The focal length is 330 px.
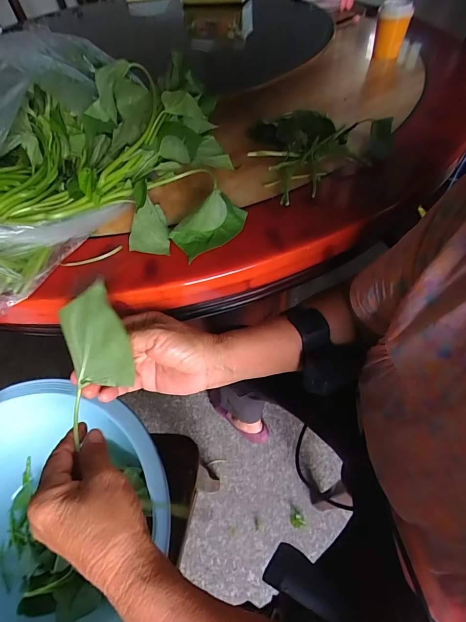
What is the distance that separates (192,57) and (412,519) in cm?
100.1

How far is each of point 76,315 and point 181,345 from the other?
9.0cm

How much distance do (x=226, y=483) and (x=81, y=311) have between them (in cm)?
80.7

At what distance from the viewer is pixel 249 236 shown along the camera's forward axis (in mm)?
348

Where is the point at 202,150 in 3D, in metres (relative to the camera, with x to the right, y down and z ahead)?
(-0.037, -0.195, 0.396)

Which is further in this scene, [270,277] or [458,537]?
[270,277]

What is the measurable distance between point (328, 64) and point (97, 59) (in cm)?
40.0

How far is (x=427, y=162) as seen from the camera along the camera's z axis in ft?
1.280

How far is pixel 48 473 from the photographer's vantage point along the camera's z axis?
237 millimetres

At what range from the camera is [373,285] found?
0.320 m

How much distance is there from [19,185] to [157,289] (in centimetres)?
17.3

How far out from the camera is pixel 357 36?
76.0 centimetres

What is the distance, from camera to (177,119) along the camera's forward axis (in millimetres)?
362

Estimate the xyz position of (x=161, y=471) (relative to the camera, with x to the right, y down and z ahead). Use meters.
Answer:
(-0.088, 0.197, 0.400)

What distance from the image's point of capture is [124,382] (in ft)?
0.909

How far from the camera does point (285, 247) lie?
33.7 centimetres

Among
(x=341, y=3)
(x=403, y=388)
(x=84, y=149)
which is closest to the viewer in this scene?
(x=403, y=388)

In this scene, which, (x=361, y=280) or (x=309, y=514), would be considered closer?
(x=361, y=280)

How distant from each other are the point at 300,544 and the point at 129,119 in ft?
3.160

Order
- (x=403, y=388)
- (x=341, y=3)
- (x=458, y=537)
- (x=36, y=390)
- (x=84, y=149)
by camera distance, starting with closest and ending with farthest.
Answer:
(x=458, y=537) < (x=403, y=388) < (x=84, y=149) < (x=36, y=390) < (x=341, y=3)

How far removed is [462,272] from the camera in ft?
0.751

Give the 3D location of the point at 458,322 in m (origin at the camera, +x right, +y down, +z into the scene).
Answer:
(0.162, 0.009, 0.234)

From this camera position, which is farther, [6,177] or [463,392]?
[6,177]
